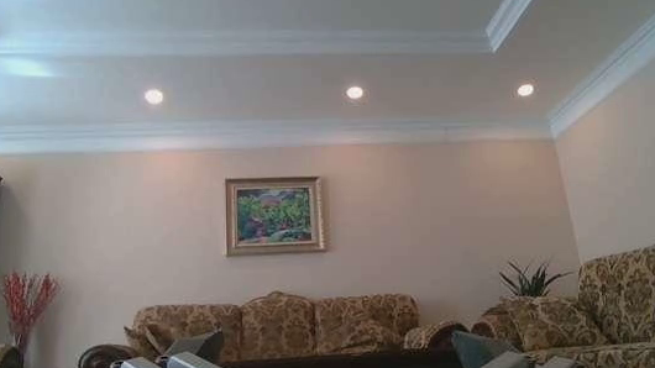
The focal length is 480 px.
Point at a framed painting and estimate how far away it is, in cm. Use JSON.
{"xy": [274, 214], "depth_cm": 373.8}
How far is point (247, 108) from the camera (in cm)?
371.8
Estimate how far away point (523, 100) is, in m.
3.897
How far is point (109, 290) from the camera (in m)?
3.475
